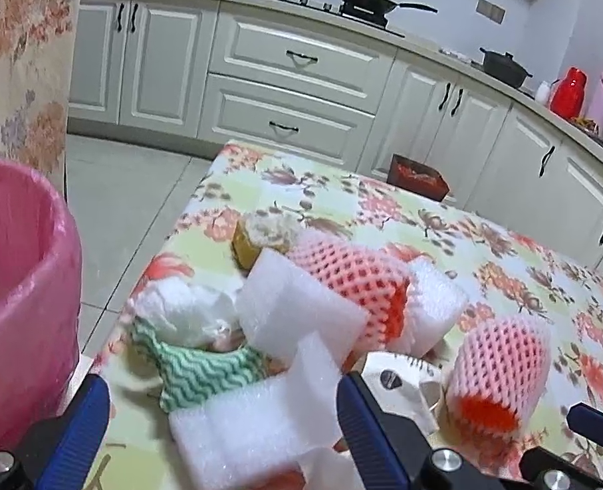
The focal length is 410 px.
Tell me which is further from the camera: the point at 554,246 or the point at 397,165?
the point at 397,165

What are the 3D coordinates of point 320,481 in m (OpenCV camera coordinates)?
(0.015, 0.124, 0.193)

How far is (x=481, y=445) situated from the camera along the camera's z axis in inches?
10.85

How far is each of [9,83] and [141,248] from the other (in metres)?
0.914

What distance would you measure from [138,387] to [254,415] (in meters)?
0.082

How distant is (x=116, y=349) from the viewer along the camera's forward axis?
25.1cm

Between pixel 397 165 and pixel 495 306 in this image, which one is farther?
pixel 397 165

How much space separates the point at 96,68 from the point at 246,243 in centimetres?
169.0

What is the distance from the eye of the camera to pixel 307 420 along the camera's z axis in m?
0.209

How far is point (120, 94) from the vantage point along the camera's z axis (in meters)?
1.649

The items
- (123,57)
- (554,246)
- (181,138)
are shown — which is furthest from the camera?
(181,138)

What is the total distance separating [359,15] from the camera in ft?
5.489

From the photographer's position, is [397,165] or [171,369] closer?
[171,369]

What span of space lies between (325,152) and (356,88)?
0.326 m

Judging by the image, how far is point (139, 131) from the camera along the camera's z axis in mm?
1759

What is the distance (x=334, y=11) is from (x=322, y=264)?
164.1 centimetres

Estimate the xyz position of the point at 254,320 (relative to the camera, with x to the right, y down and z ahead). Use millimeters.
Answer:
(-29, 46, 248)

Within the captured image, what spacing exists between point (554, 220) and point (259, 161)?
1.195 meters

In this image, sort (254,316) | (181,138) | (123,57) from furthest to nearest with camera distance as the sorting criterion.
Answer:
(181,138) → (123,57) → (254,316)

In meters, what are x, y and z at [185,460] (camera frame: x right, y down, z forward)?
(-0.058, 0.115, 0.191)

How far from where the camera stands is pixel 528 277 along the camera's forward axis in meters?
0.530

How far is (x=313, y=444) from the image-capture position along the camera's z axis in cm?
20.5

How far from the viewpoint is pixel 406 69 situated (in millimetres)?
1593
